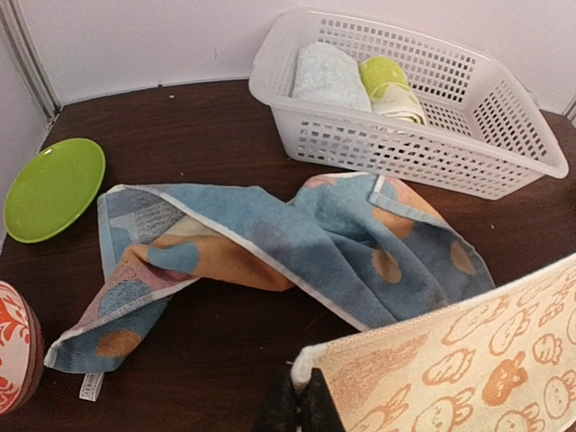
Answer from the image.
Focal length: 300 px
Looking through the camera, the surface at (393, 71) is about 13.8 in away.
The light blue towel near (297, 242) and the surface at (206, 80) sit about 13.9 in from each other.
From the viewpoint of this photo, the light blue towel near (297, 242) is 9.5 in away.
